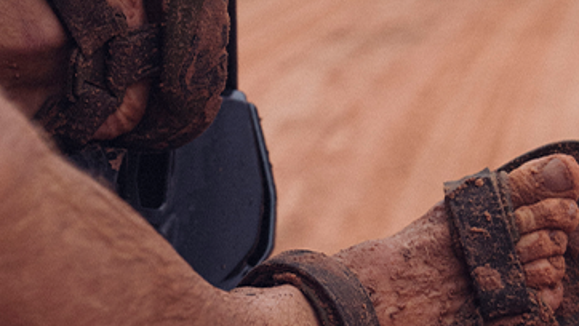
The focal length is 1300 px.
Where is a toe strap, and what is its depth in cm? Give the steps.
Location: (488, 243)
Opposite edges: (471, 176), (507, 315)
Size in the image = √((507 − 471)² + (315 − 176)²) = 144 px
Actual size ≈ 7.9 cm
Distance = focal length × actual size ÷ size in the image = 1300 × 7.9 ÷ 144 = 71.3 cm
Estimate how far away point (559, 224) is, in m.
0.726
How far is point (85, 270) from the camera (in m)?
0.503
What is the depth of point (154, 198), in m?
0.733
